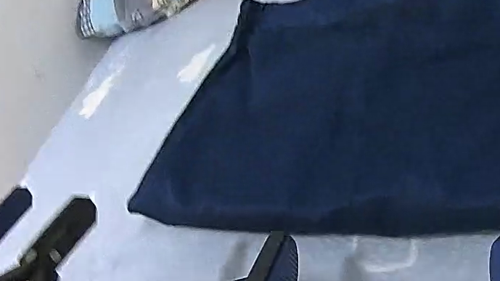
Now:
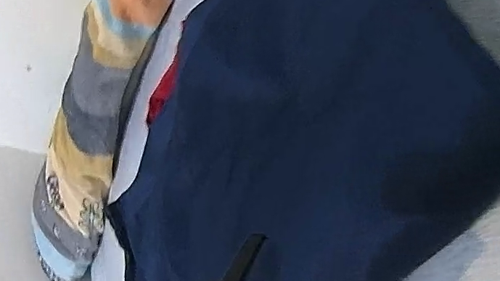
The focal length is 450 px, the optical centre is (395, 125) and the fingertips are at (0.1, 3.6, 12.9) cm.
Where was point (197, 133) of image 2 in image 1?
[467, 19]
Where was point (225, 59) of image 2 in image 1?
out of view
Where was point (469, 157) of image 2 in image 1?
out of view
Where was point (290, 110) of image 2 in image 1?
out of view
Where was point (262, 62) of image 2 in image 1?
out of view
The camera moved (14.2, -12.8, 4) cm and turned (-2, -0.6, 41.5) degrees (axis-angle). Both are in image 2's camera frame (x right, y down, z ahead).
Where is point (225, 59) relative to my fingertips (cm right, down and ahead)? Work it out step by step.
Match in image 1: out of view, so can't triangulate
Estimated depth ≈ 32.3 cm
Right of the camera ≈ -13.0 cm
Down from the camera ≈ -5.0 cm
Offset = (right, down, depth) - fingertips = (-13.0, -5.0, 32.3) - (0.1, 3.6, 12.9) = (-13.1, -8.6, 19.4) cm
Between the fingers? no
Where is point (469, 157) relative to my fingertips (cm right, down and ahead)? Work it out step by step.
Match in image 1: out of view, so can't triangulate
Estimated depth ≈ 15.4 cm
Right of the camera = (x - centre x) * depth / focal length = (469 - 395) * 15.4 / 450 = 2.5 cm
Down from the camera = (y - centre y) * depth / focal length = (157 - 125) * 15.4 / 450 = 1.1 cm
Offset = (right, down, depth) - fingertips = (2.5, 1.1, 15.4) - (0.1, 3.6, 12.9) = (2.4, -2.5, 2.5) cm
Between the fingers? no
